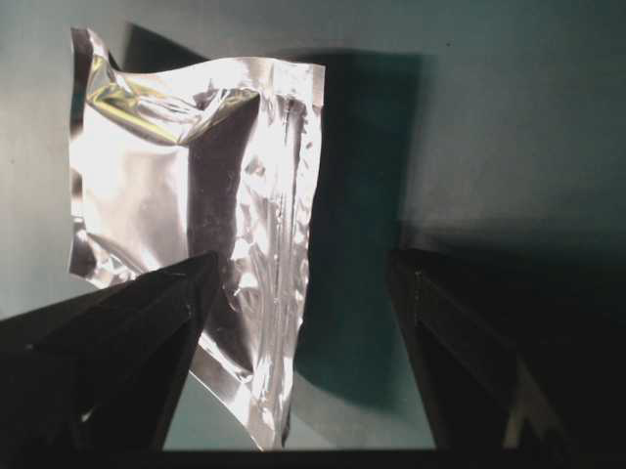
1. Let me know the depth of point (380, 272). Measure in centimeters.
~17 cm
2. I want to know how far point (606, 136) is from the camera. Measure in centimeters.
~12 cm
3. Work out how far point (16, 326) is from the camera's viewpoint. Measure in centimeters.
~10 cm
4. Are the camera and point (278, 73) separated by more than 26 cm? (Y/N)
N
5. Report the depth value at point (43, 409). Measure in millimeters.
~86 mm
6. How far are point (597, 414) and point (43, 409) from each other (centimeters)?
~7 cm
